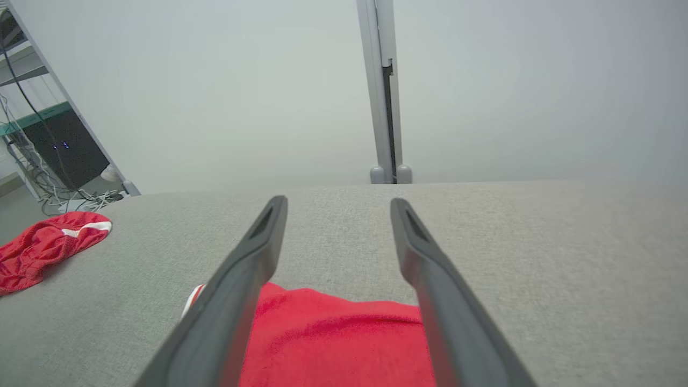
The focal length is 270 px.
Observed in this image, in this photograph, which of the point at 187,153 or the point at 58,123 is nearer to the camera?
the point at 187,153

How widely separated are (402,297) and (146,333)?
258mm

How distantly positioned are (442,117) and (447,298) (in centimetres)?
60.1

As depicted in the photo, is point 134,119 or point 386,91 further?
point 134,119

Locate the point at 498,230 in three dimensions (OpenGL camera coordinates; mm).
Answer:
(173, -45, -290)

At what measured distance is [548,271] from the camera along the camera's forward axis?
23.6cm

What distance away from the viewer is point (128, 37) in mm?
667

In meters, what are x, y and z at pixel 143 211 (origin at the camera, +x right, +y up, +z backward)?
(-0.390, -0.042, -0.505)

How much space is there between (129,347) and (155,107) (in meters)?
0.76

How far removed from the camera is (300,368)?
0.18 meters

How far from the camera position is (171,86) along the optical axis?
0.72 metres

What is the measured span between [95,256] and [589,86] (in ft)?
3.02

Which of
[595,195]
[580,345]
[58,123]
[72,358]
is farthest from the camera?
[58,123]

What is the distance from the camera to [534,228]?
0.28 metres

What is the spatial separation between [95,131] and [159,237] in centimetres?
82.2

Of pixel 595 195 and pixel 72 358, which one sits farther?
pixel 595 195

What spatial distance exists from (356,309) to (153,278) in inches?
10.76

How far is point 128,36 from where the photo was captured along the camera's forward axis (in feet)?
2.19

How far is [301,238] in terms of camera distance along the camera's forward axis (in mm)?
333

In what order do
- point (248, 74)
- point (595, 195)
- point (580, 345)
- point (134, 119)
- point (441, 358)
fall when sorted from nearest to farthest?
point (441, 358) < point (580, 345) < point (595, 195) < point (248, 74) < point (134, 119)

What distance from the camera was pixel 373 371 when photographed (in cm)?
17.2

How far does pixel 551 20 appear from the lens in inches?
17.83

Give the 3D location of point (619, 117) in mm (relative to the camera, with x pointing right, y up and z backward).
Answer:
(562, 146, -509)
